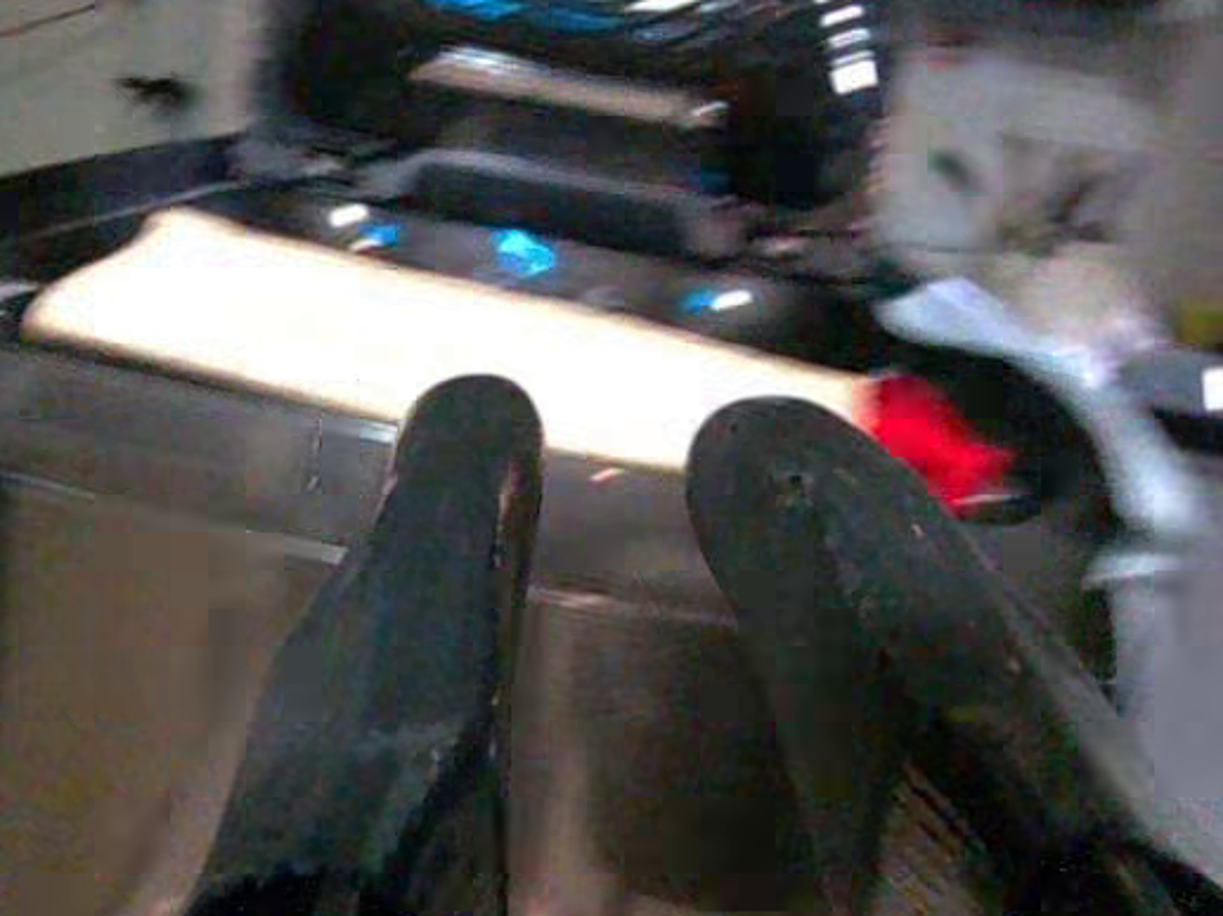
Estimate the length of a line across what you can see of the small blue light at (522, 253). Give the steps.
Real size ≈ 4.7 cm
Edges: (497, 253), (557, 253)
Apparent size = 557 - 497 = 60 px
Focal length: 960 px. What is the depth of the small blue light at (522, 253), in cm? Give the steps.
Depth = focal length · real size / apparent size = 960 · 4.7 / 60 = 75.2 cm
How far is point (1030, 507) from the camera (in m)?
0.375
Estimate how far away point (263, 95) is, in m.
0.773
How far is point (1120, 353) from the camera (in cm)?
111.6
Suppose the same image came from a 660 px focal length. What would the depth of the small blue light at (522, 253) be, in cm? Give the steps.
Depth = focal length · real size / apparent size = 660 · 4.7 / 60 = 51.7 cm
